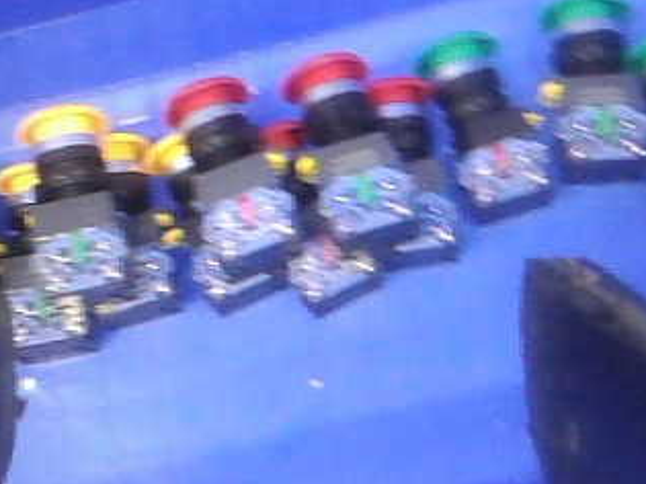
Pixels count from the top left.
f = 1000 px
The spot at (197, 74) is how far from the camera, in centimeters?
46.9 centimetres
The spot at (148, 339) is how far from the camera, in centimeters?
43.2 centimetres
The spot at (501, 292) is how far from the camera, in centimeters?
42.6 centimetres
